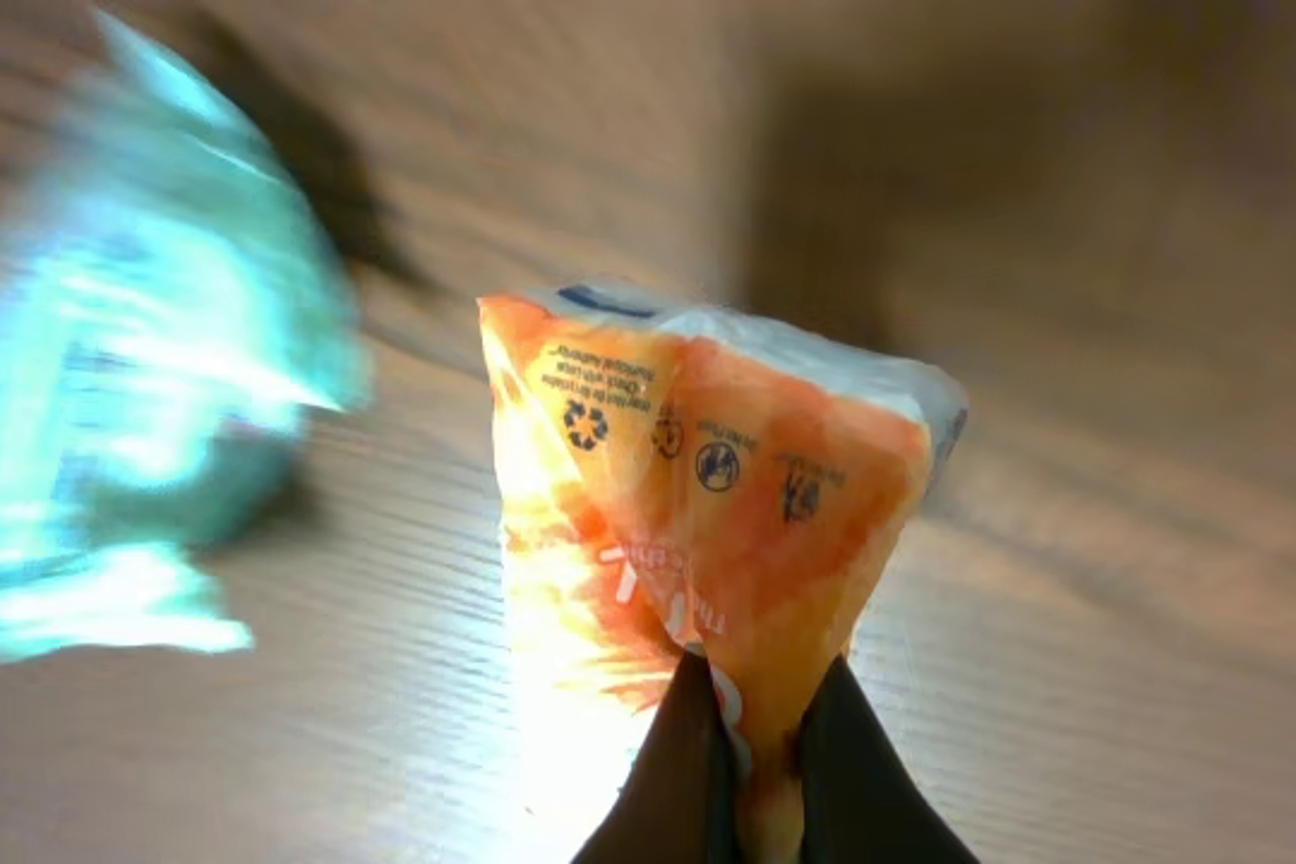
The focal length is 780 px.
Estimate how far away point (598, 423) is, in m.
0.088
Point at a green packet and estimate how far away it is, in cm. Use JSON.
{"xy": [171, 346], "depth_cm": 12.7}
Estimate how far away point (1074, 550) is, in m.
0.160
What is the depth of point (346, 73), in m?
0.156
